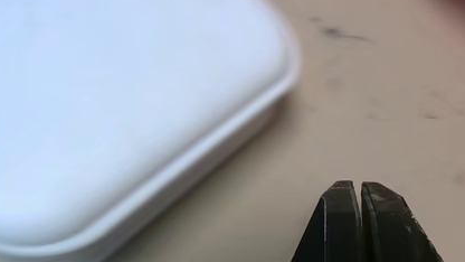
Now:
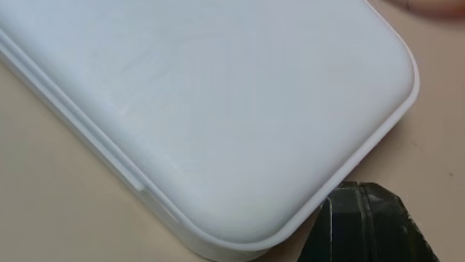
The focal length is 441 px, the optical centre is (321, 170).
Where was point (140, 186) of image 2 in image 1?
out of view
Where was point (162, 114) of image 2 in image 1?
out of view
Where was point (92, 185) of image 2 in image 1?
out of view
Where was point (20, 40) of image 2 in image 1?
out of view
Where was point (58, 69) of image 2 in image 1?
out of view
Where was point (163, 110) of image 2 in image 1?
out of view
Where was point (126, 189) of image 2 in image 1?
out of view
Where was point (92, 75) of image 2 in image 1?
out of view
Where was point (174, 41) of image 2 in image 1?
out of view
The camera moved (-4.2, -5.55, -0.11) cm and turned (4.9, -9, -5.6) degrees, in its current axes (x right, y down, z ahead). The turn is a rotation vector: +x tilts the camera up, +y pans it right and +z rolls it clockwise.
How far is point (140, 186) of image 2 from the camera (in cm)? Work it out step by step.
In image 1: out of view, so can't triangulate
Depth by eye ≈ 10.8 cm
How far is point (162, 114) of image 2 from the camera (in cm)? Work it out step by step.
In image 1: out of view, so can't triangulate
Depth by eye ≈ 10.9 cm
